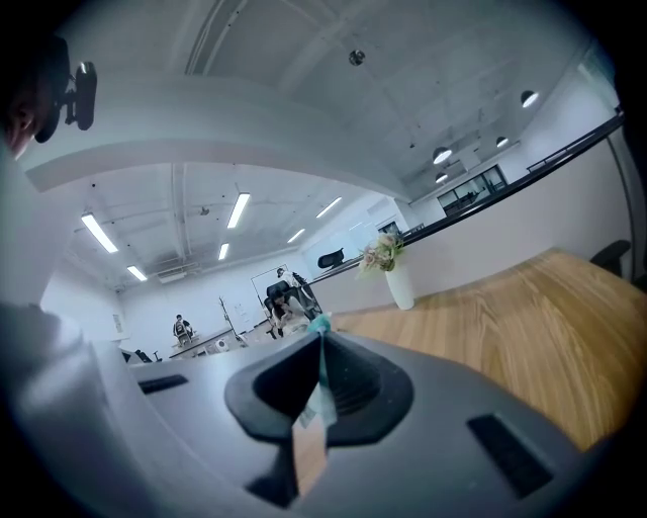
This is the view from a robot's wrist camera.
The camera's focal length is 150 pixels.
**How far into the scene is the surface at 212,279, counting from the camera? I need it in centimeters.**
423.2 cm.

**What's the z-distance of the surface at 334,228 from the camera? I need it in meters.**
5.271 m.

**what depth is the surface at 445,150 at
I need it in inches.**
100.9 in.

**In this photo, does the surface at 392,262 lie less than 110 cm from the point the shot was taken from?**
Yes.

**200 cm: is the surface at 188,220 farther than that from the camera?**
Yes.

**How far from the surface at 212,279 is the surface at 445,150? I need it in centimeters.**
738.7 cm.

